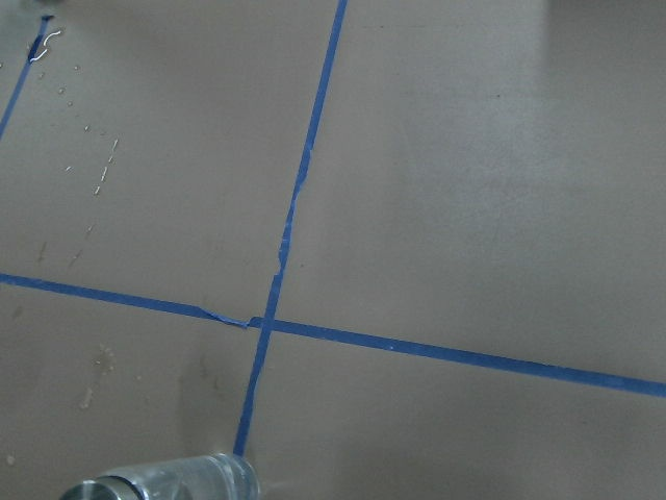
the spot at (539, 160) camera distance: 16.6 inches
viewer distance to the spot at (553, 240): 15.7 inches
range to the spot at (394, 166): 17.8 inches
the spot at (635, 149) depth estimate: 16.0 inches
